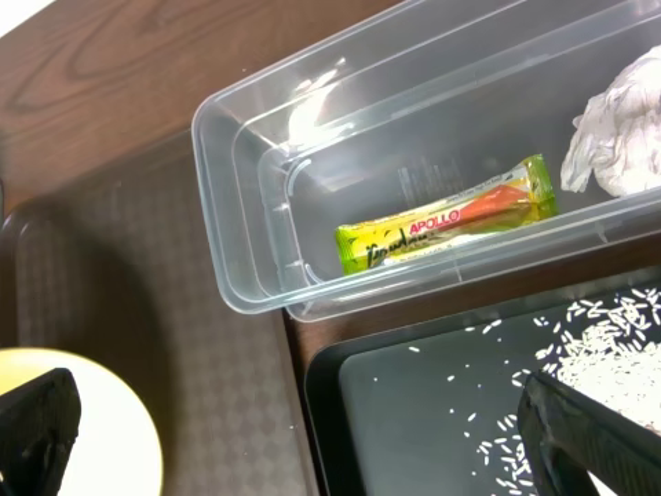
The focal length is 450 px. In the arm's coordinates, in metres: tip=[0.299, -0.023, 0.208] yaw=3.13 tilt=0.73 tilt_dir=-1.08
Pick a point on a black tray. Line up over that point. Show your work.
Black tray: at (397, 448)
Going straight down, the gripper lands at: (424, 360)
Offset right in the picture ≈ -0.019 m
Offset up in the picture ≈ -0.056 m
Picture right, in the arm's axes = (cos(yaw), sin(yaw)) = (cos(3.13), sin(3.13)) = (-1.000, 0.012)
Picture up, in the arm's axes = (-sin(yaw), cos(yaw)) = (-0.012, -1.000)
Move = offset right · picture right + offset up · picture up = -0.019 · (-1.000, 0.012) + (-0.056) · (-0.012, -1.000) = (0.020, 0.056) m
Target = tip + move = (0.299, -0.023) + (0.020, 0.056) = (0.319, 0.033) m
Length of the move = √(0.020² + 0.056²) = 0.059 m
Lined up already (within 0.02 m)? 0.059 ≥ 0.02, so no
